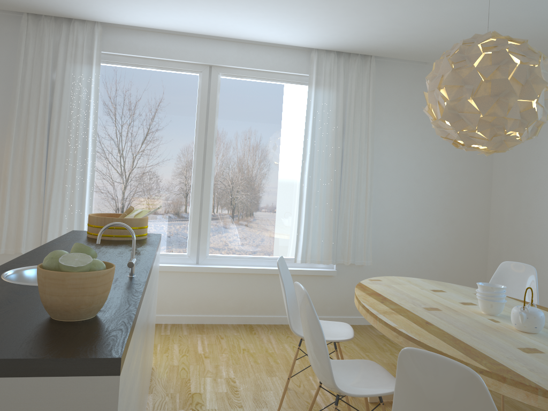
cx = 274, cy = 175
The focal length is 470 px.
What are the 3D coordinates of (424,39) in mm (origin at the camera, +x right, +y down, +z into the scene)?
(1317, -1187, 4140)

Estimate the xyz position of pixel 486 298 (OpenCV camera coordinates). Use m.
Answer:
(1.14, 0.66, 2.54)

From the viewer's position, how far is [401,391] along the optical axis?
58.7 inches

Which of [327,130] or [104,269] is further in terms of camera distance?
[327,130]

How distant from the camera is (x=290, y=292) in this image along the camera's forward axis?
311 cm

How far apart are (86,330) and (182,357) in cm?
258

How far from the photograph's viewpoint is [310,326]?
212 cm

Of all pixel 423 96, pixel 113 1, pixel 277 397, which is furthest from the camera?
pixel 423 96

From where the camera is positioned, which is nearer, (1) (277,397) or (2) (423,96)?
(1) (277,397)

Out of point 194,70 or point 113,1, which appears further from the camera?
point 194,70

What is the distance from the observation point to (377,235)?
15.8 ft

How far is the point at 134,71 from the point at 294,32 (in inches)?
60.9

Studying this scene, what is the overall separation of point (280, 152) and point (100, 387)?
12.4 ft

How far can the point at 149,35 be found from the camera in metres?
4.39

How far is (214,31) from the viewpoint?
429 cm

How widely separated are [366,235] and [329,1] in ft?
7.57

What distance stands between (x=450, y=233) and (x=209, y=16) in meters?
3.25

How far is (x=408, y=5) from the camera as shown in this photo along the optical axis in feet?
11.2

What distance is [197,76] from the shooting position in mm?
4572

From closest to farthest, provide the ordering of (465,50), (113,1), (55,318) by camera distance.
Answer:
(55,318)
(465,50)
(113,1)

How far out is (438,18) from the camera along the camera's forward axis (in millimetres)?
3627

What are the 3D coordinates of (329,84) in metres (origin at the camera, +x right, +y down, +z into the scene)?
(0.55, -0.90, 4.66)

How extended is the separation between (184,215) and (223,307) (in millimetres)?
947
